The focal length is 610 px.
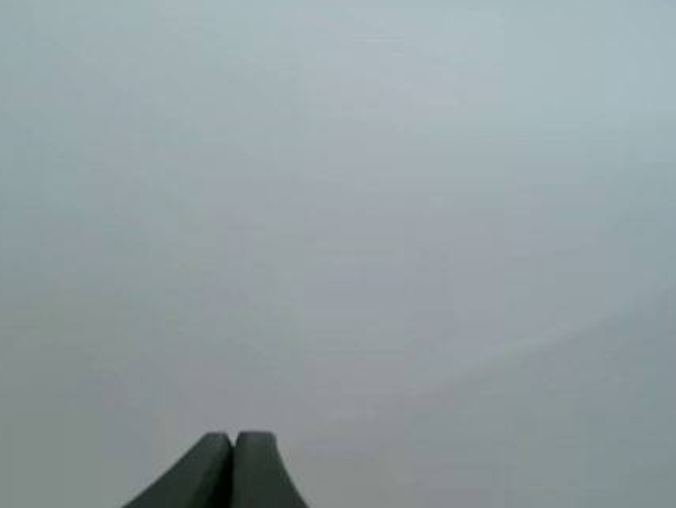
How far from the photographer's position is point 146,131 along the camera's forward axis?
0.32m

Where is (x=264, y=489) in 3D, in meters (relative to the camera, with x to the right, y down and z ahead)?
(-0.011, 0.035, 0.089)

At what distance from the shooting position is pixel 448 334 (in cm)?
35.4

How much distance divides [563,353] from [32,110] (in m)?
0.33

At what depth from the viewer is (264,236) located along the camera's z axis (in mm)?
336

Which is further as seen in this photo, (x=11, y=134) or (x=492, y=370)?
(x=492, y=370)

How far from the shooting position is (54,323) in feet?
1.09

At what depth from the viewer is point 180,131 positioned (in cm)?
32.4

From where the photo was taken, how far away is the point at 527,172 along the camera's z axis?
0.34 m

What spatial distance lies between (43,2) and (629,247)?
13.49 inches

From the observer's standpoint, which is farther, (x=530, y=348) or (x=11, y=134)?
(x=530, y=348)

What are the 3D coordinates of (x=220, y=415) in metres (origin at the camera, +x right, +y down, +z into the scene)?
(-0.069, 0.095, 0.350)

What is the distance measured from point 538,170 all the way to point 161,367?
23.9 centimetres

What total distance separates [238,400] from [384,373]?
0.09m

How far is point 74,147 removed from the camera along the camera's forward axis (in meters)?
0.32

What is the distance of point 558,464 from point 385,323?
0.467 ft

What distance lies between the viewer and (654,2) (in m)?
0.33

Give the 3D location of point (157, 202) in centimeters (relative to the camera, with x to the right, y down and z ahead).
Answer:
(-9.8, -2.8, 32.9)

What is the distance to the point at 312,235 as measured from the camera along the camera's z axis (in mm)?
338

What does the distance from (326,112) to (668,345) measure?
0.795 feet
